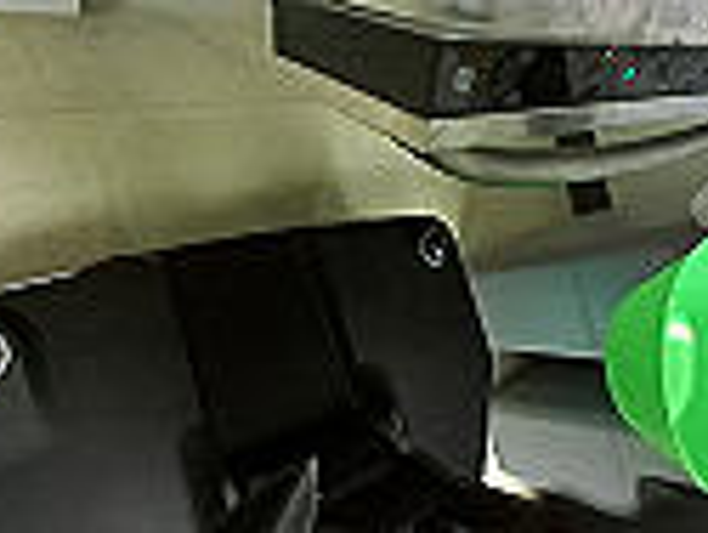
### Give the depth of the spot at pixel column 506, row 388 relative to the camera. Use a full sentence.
The camera is separated from the spot at pixel column 506, row 388 by 115.8cm.

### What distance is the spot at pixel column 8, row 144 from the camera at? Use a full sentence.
The camera is separated from the spot at pixel column 8, row 144 by 76.5cm.

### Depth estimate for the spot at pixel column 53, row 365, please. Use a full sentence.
By my estimate, the spot at pixel column 53, row 365 is 50.9cm from the camera.

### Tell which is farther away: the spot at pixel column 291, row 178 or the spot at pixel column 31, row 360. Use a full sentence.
Between the spot at pixel column 291, row 178 and the spot at pixel column 31, row 360, the greater distance from the camera belongs to the spot at pixel column 291, row 178.

